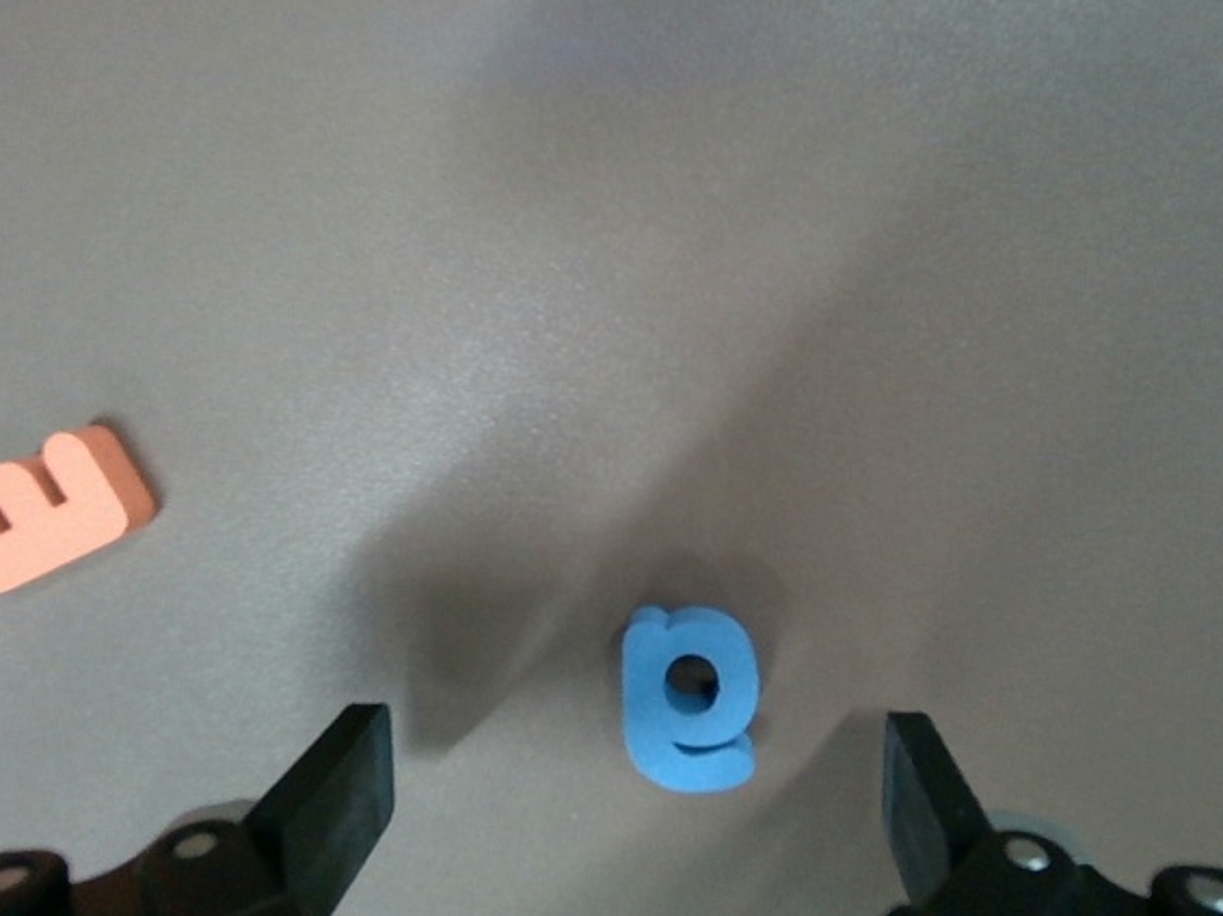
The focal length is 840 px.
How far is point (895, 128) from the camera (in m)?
0.135
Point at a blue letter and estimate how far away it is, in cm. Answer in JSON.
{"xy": [688, 739], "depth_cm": 14.8}
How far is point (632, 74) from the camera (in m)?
0.134
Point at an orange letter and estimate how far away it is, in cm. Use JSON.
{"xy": [68, 502], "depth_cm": 14.2}
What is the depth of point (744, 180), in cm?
13.7
